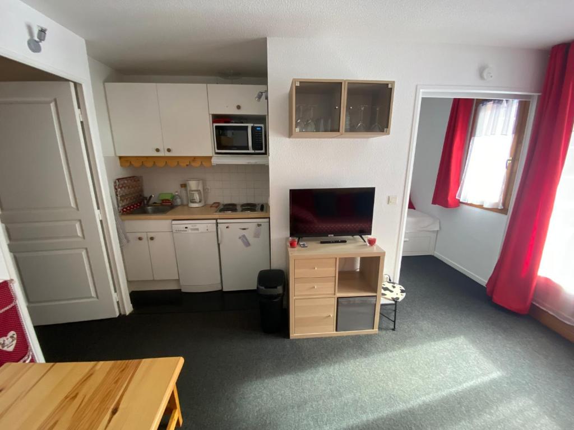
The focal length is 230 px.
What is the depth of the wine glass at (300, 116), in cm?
189.1
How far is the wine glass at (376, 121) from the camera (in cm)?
188.0
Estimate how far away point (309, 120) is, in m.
1.91
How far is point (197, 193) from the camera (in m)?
2.87
